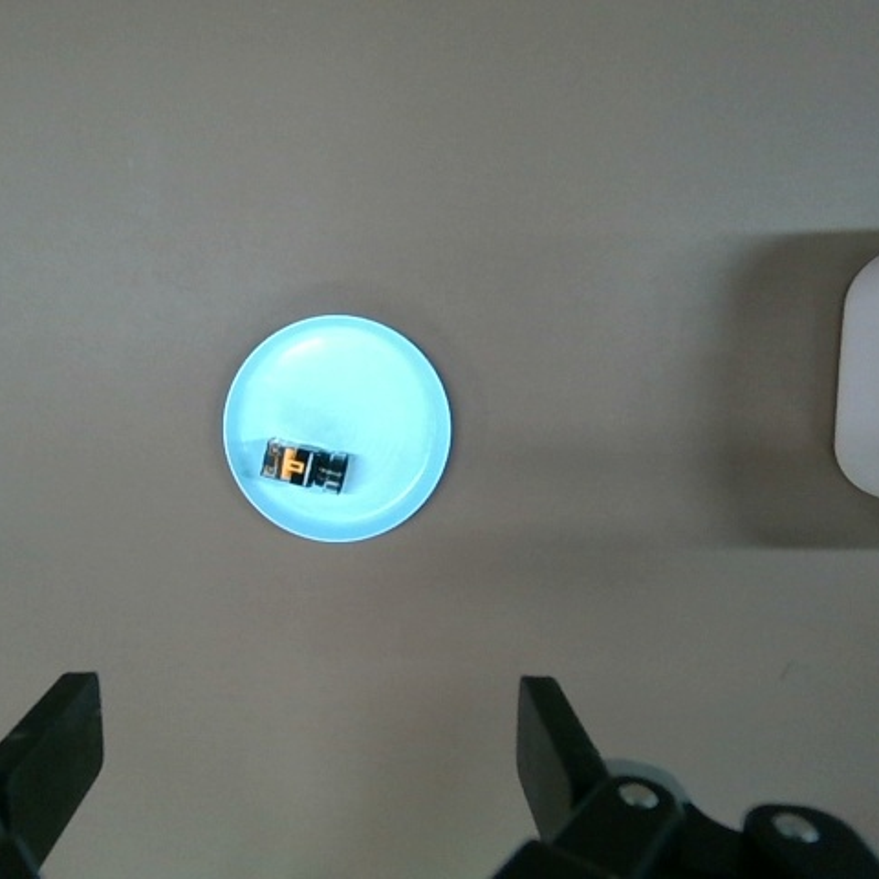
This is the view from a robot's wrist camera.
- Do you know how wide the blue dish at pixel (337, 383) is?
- approximately 18.5 centimetres
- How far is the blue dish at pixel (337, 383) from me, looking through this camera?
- approximately 58.6 centimetres
